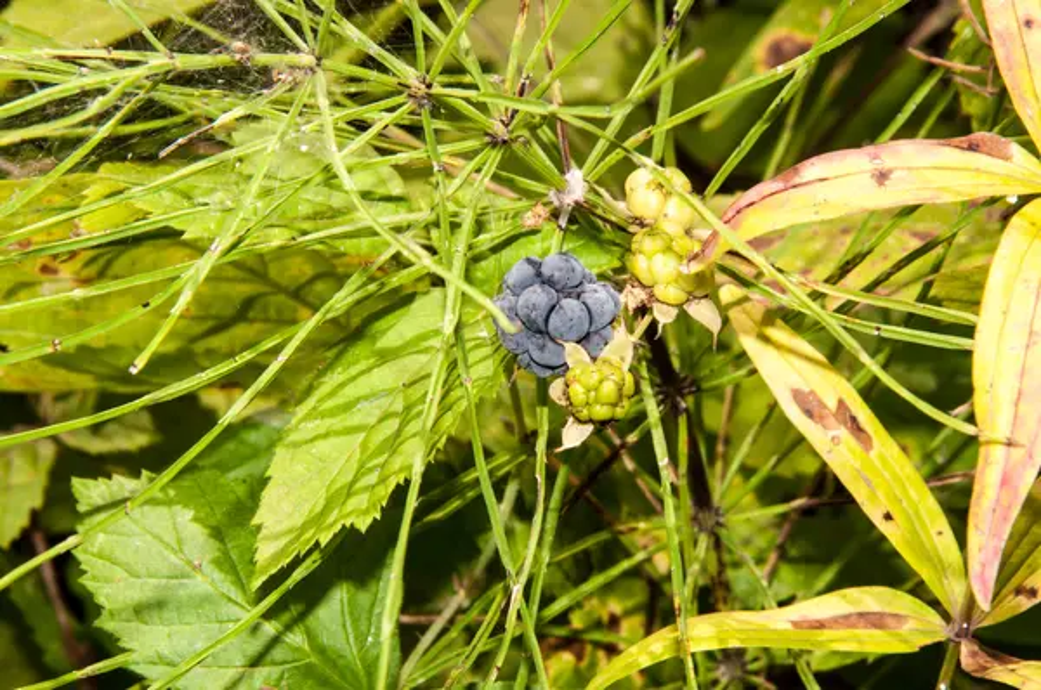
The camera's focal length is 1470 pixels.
- physically larger of the green berry cluster seen at x=663, y=236, the yellowing leaf seen at x=852, y=446: the yellowing leaf
